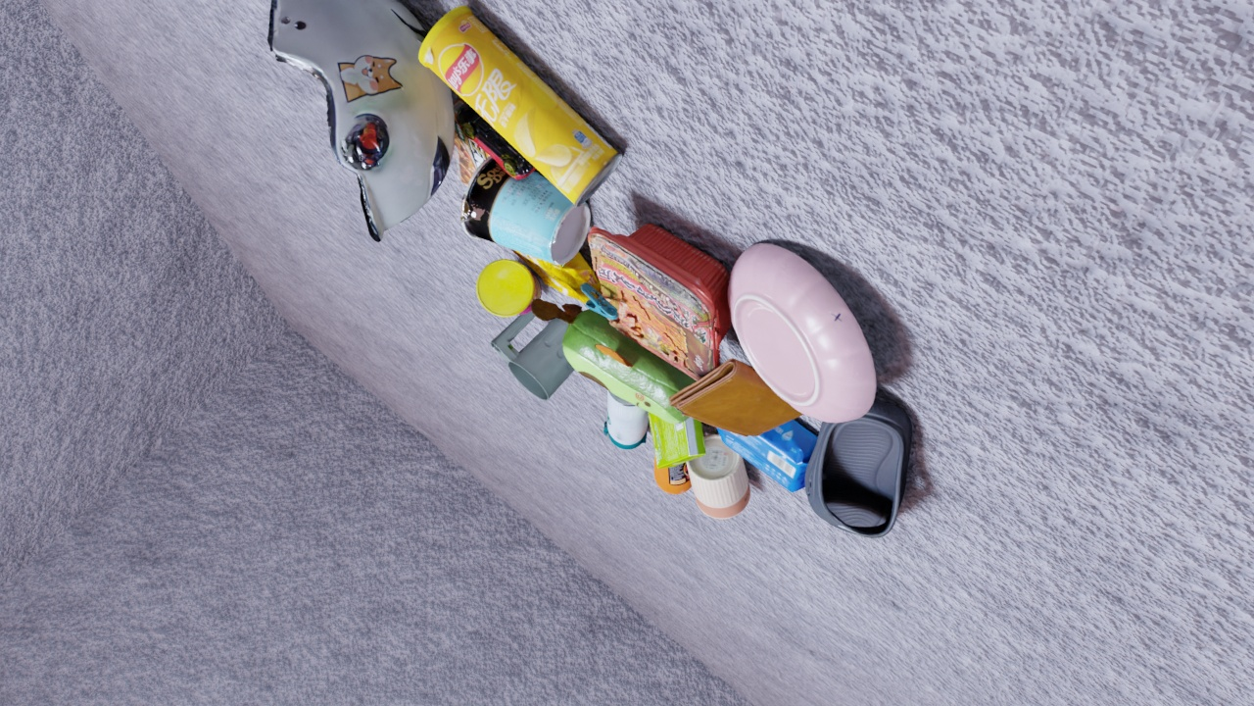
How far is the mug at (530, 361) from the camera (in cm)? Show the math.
Edges: (512, 321), (567, 378)
Physical size across the line of sight ~ 12.2 cm
Apparent size = sqrt((567 - 512)**2 + (378 - 321)**2) = 79 px
Focal length ~ 900 px
Distance = focal length * physical size / apparent size = 900 * 12.2 / 79 = 139.0 cm
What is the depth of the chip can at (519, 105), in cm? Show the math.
Edges: (433, 25), (600, 184)
Physical size across the line of sight ~ 22.7 cm
Apparent size = sqrt((600 - 433)**2 + (184 - 25)**2) = 231 px
Distance = focal length * physical size / apparent size = 900 * 22.7 / 231 = 88.4 cm
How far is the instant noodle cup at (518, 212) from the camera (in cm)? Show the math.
Edges: (467, 189), (588, 232)
Physical size across the line of sight ~ 14.8 cm
Apparent size = sqrt((588 - 467)**2 + (232 - 189)**2) = 128 px
Distance = focal length * physical size / apparent size = 900 * 14.8 / 128 = 104.1 cm
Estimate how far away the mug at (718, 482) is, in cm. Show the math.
Edges: (717, 434), (717, 518)
Physical size across the line of sight ~ 12.0 cm
Apparent size = 518 - 434 = 84 px
Distance = focal length * physical size / apparent size = 900 * 12.0 / 84 = 128.6 cm
